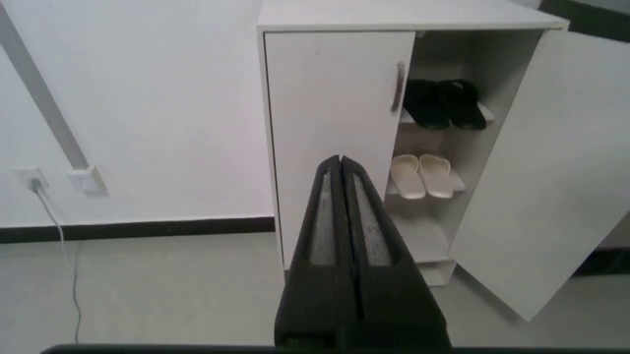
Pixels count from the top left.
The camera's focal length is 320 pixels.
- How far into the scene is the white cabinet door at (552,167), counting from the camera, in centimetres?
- About 57.8 cm
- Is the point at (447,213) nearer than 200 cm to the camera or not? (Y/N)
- Y
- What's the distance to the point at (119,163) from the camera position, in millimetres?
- About 897 mm
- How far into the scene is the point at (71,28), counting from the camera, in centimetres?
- About 68.0 cm
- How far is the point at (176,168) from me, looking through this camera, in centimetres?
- About 92.1 cm
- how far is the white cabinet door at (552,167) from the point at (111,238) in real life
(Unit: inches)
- About 47.9 in
